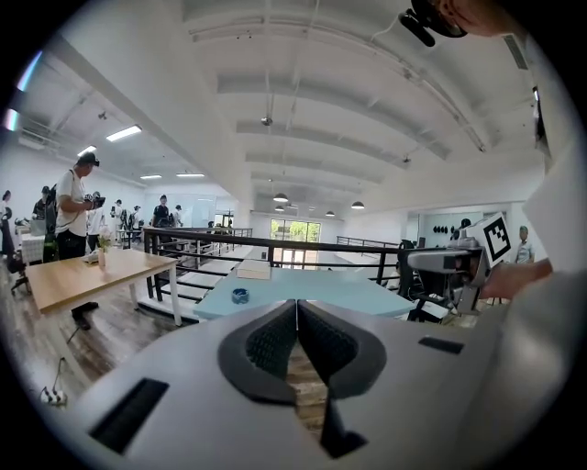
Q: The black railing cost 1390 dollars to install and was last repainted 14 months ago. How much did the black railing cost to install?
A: 1390 dollars
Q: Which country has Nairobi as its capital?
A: Kenya
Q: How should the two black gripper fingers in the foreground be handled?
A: Keep your own fingers out from between them so they don't get pinched when they close.
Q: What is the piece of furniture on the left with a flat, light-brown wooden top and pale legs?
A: A table
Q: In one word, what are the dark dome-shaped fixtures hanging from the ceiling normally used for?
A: Lighting
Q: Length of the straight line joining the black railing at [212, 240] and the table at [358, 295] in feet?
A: 4.4
